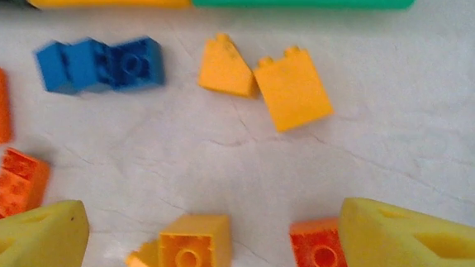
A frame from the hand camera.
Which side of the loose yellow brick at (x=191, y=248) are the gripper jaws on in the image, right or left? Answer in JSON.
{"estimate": "right"}
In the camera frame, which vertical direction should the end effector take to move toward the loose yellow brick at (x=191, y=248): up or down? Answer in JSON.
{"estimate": "down"}
